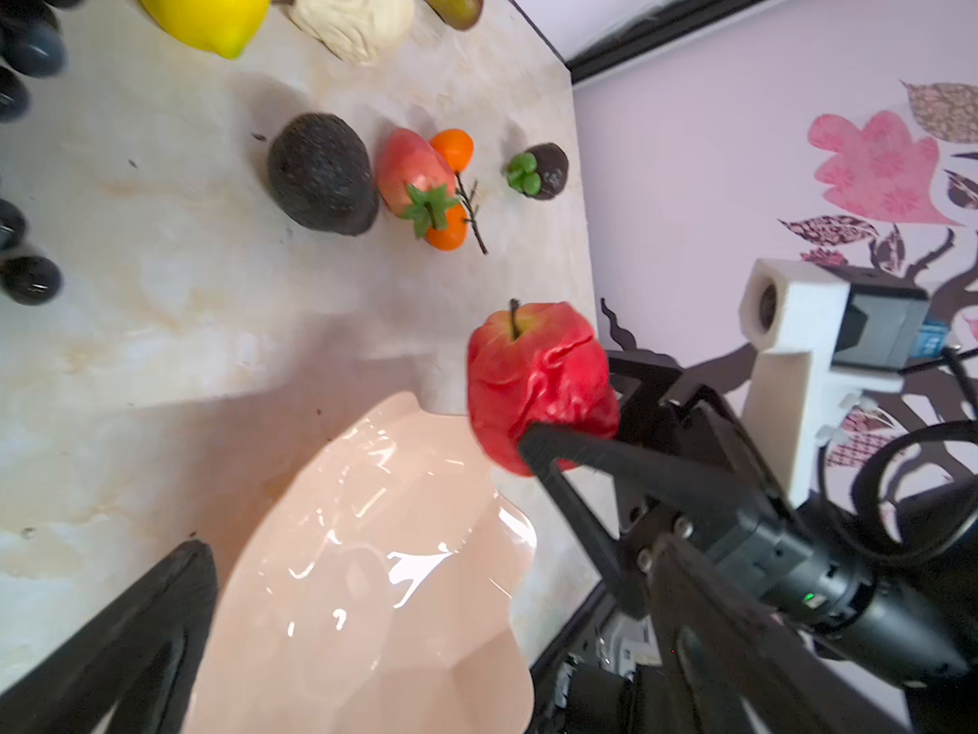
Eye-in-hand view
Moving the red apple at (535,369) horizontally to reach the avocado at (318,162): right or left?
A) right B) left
B
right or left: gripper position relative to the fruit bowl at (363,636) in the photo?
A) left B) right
B
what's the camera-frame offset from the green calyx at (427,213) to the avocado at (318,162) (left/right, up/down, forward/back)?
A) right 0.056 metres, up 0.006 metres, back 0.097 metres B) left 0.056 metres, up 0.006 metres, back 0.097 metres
B
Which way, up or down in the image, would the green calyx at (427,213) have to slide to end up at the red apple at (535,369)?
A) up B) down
B
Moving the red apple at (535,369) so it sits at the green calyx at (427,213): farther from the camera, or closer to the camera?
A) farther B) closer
A
